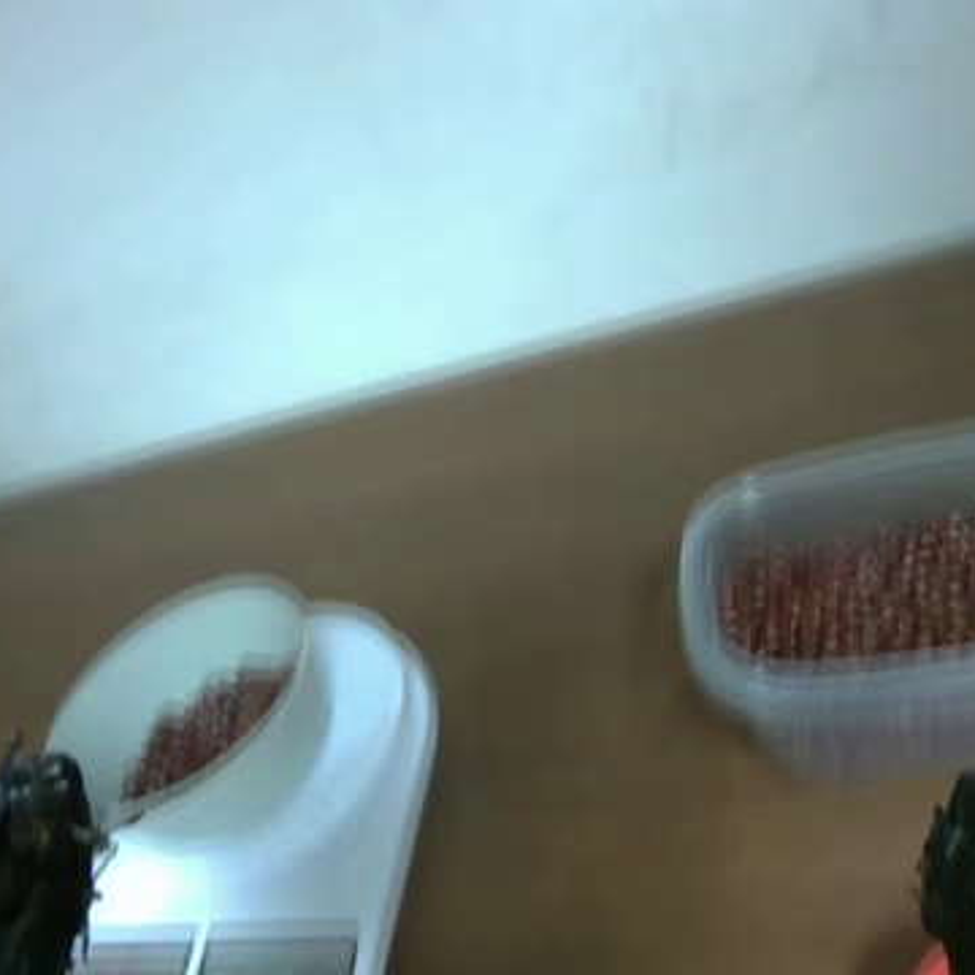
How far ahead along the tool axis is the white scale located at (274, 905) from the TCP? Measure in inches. 6.8
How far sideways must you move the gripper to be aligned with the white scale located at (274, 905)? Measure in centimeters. left 9.9
